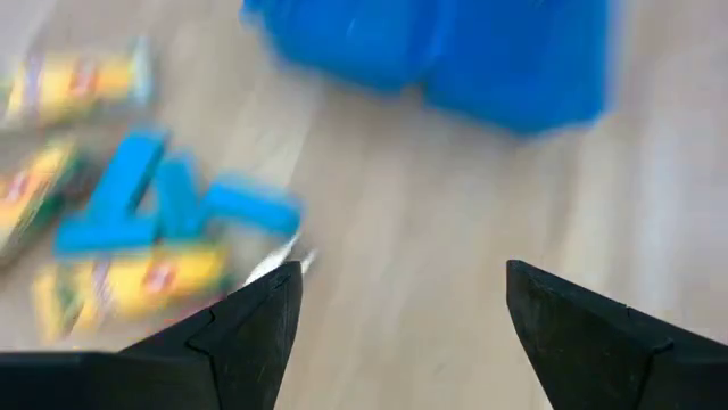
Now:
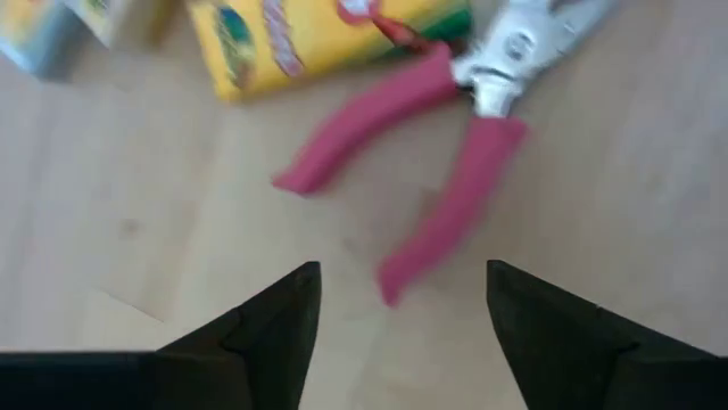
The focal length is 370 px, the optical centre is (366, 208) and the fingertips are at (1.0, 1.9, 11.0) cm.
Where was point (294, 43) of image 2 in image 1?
[114, 297]
